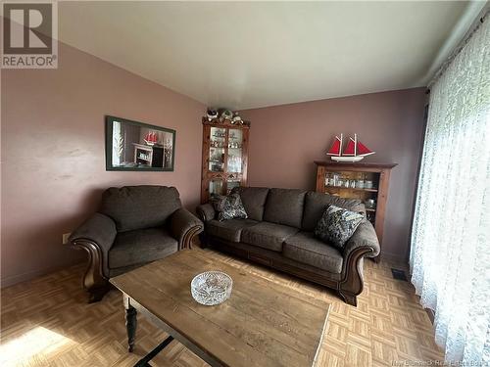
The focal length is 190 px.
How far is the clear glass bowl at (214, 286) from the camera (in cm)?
112.4
